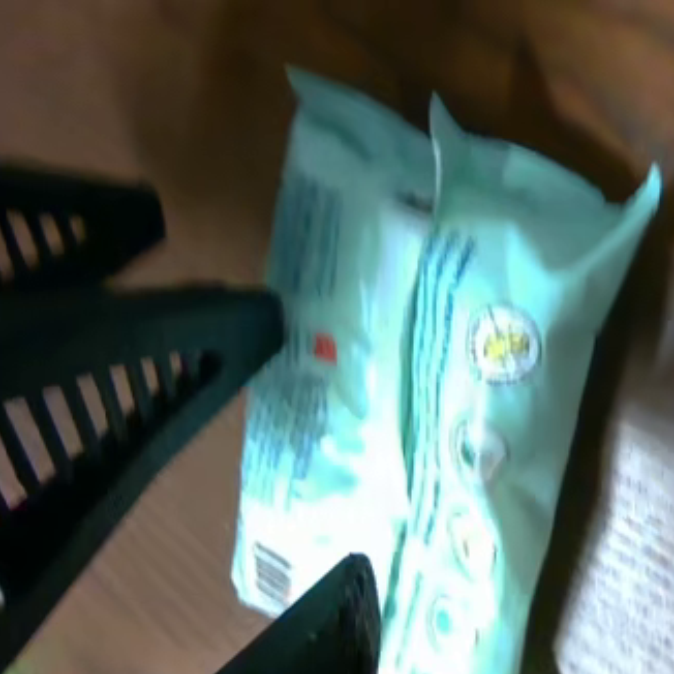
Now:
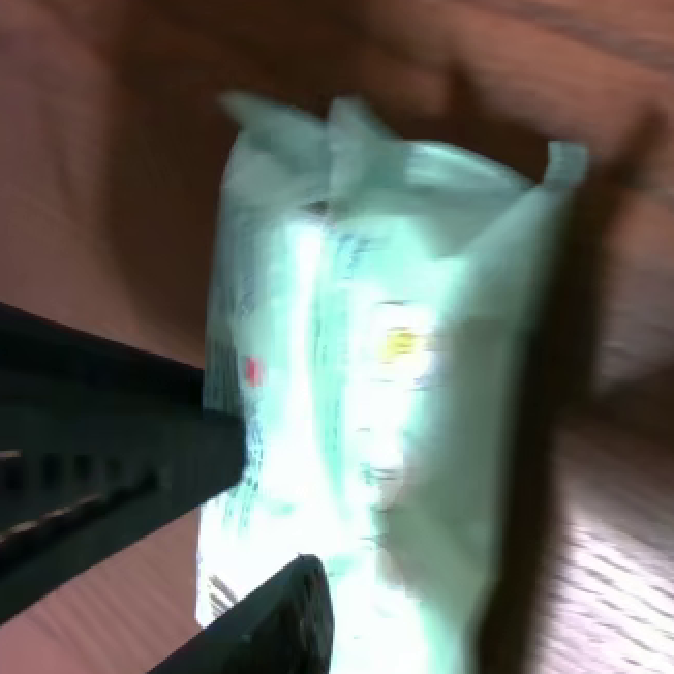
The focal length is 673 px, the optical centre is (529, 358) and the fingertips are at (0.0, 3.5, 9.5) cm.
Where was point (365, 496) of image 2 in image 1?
[441, 475]
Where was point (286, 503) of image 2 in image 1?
[347, 475]
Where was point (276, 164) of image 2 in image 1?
[345, 146]
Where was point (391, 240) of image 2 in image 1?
[489, 249]
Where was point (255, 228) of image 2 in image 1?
[341, 213]
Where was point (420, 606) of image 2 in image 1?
[493, 571]
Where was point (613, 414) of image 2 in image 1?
[670, 387]
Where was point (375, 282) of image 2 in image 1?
[481, 285]
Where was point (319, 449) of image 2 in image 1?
[397, 429]
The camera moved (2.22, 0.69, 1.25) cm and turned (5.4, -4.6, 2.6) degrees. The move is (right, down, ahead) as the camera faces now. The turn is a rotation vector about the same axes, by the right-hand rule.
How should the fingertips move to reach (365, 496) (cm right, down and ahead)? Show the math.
Match in image 1: (441, 475)
Lens distortion: small
Without the rotation = (441, 475) rotated by (-5.4, 4.6, -2.6) degrees = (501, 543)
Disparity in x = 501 - 365 = 136 px
Pixels from centre = 501 - 529 = -28 px
Depth = (focal length * move right - pixels from centre * move ahead) / disparity = (673 * 2.22 - (-28) * 1.25) / 136 = (1494.06 - (-35)) / 136 = 1529.06 / 136 = 11.2 cm
Right of the camera = (x - centre x) * depth / focal length = (365 - 529) * 11.2 / 673 = -2.7 cm
Down from the camera = (y - centre y) * depth / focal length = (496 - 358) * 11.2 / 673 = 2.3 cm
Offset = (right, down, depth) - fingertips = (-2.7, 2.3, 11.2) - (0.0, 3.5, 9.5) = (-2.7, -1.2, 1.7) cm
If I closed now, would that point be between the fingertips? no
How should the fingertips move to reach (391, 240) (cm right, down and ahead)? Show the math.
Match in image 1: (489, 249)
Lens distortion: small
Without the rotation = (489, 249) rotated by (-5.4, 4.6, -2.6) degrees = (540, 314)
Disparity in x = 540 - 391 = 149 px
Pixels from centre = 540 - 529 = 11 px
Depth = (focal length * move right - pixels from centre * move ahead) / disparity = (673 * 2.22 - 11 * 1.25) / 149 = (1494.06 - 13.75) / 149 = 1480.31 / 149 = 9.9 cm
Right of the camera = (x - centre x) * depth / focal length = (391 - 529) * 9.9 / 673 = -2.0 cm
Down from the camera = (y - centre y) * depth / focal length = (240 - 358) * 9.9 / 673 = -1.7 cm
Offset = (right, down, depth) - fingertips = (-2.0, -1.7, 9.9) - (0.0, 3.5, 9.5) = (-2.0, -5.2, 0.4) cm
If I closed now, would that point be between the fingertips? no
